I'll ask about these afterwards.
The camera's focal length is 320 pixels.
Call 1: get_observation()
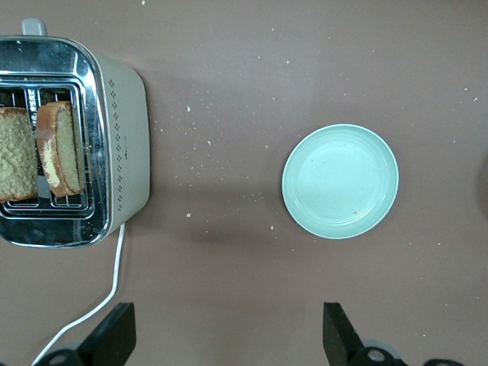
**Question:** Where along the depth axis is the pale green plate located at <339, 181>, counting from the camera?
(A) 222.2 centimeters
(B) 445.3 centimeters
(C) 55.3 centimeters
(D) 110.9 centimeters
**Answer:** (C)

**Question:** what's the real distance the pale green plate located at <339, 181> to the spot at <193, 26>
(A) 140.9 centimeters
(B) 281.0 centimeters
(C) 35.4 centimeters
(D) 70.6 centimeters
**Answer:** (C)

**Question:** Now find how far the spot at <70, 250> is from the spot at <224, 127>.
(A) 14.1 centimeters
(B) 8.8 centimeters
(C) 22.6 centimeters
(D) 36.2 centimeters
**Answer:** (D)

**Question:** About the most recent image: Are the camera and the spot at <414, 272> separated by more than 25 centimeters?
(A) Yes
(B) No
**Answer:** (A)

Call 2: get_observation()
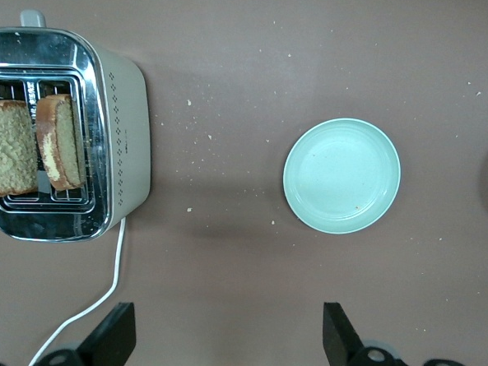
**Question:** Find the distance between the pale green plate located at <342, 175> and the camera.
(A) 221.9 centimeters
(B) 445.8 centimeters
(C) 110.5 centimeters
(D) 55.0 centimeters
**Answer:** (D)

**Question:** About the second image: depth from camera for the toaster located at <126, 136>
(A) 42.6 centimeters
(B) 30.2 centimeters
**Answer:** (A)

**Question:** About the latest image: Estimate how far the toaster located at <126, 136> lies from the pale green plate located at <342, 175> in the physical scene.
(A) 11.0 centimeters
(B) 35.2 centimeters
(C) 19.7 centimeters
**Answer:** (B)

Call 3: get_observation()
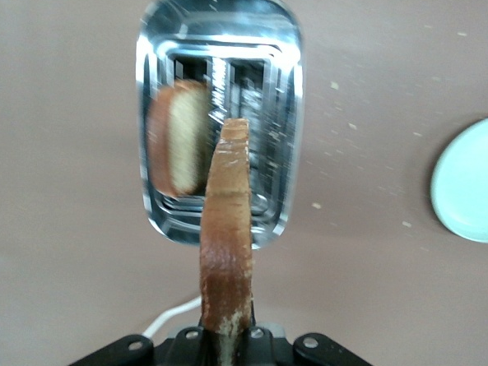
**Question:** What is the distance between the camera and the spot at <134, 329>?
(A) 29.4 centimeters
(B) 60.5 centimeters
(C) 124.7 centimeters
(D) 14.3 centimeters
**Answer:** (B)

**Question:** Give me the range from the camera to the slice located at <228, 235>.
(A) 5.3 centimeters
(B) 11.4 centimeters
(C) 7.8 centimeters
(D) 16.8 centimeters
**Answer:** (B)

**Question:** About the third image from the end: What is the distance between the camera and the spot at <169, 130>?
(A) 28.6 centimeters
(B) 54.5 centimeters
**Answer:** (B)

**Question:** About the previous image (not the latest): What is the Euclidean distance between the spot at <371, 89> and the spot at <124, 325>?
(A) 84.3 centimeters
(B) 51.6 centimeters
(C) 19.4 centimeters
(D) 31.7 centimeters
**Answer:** (B)

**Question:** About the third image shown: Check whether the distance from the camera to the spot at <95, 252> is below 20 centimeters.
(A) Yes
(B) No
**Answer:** (B)

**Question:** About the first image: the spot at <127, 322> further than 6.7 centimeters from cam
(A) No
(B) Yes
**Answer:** (B)

